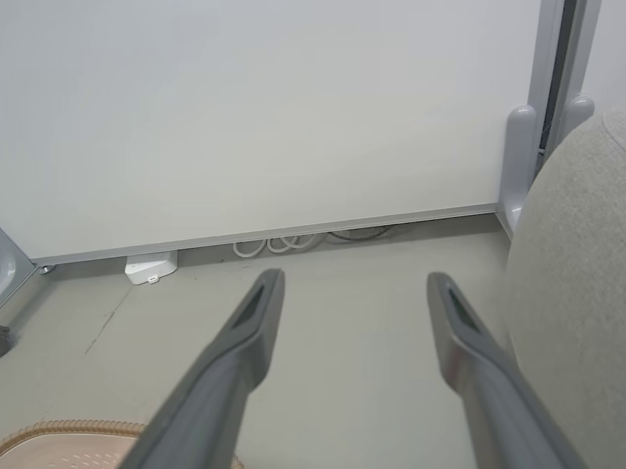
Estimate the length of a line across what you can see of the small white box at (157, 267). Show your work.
Real size: about 9.8 cm
Endpoints: (125, 271), (177, 265)
Size in the image = sqrt((177 - 125)^2 + (271 - 265)^2) = 52 px
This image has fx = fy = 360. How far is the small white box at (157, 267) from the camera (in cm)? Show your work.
Depth = focal length * real size / size in the image = 360 * 9.8 / 52 = 67.8 cm
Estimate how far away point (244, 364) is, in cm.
7.8
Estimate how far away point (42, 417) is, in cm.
52.3
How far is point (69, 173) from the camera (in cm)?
58.0
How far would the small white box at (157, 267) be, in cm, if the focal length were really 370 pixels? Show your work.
Depth = focal length * real size / size in the image = 370 * 9.8 / 52 = 69.7 cm
